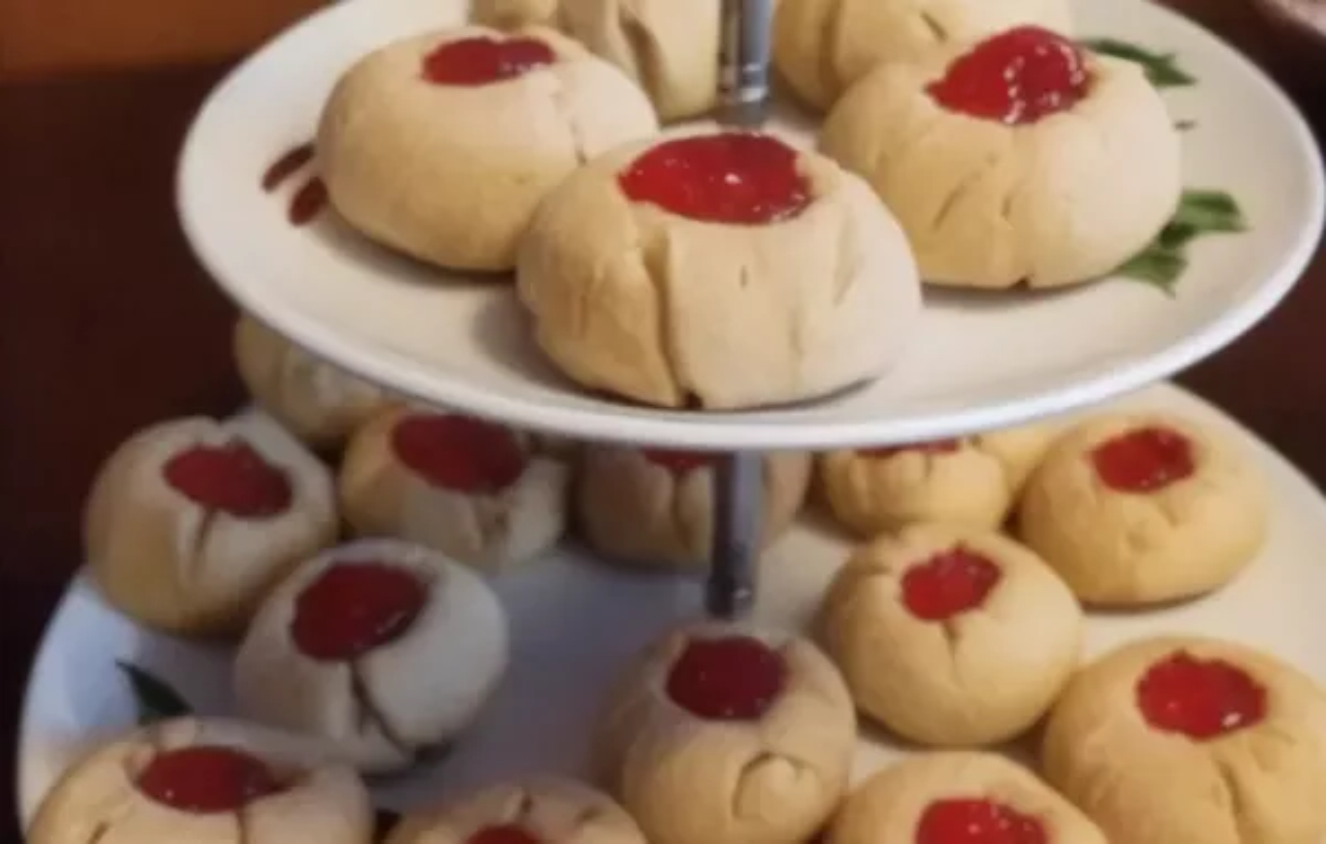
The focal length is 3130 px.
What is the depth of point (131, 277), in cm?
57.9
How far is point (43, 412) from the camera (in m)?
0.545
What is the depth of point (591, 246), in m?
0.363
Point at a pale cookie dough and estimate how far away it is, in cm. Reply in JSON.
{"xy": [708, 275], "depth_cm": 35.8}
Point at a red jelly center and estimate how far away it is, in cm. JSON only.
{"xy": [721, 180], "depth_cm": 36.6}
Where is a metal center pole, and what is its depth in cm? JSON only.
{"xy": [737, 535], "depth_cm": 46.1}
